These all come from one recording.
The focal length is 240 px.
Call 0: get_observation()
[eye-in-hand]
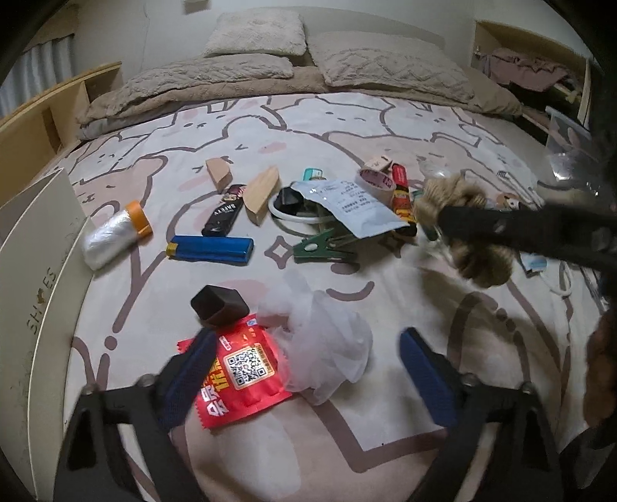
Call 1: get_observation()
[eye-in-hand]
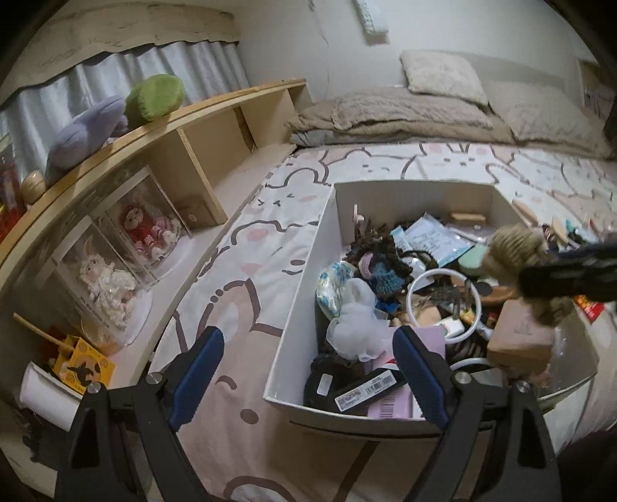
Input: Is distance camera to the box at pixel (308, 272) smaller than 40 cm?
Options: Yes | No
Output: Yes
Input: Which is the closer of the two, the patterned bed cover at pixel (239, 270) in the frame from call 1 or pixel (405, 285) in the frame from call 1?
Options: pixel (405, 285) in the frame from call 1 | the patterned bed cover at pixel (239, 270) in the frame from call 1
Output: pixel (405, 285) in the frame from call 1
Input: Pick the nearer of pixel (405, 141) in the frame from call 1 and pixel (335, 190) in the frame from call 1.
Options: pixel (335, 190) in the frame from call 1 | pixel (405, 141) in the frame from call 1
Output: pixel (335, 190) in the frame from call 1
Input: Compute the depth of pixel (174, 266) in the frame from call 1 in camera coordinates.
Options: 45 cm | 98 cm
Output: 45 cm
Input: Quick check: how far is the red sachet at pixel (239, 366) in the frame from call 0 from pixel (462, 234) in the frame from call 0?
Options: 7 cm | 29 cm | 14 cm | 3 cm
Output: 14 cm
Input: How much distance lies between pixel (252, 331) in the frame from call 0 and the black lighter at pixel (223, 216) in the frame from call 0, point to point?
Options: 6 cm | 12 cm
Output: 12 cm
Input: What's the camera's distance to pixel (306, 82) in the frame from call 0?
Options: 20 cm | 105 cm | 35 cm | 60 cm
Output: 60 cm
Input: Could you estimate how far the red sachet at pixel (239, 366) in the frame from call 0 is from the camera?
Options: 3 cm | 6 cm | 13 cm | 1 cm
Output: 13 cm
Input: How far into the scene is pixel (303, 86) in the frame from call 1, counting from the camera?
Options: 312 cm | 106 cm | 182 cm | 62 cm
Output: 106 cm
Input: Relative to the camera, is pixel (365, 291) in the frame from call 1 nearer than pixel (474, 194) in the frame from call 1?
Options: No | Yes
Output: Yes
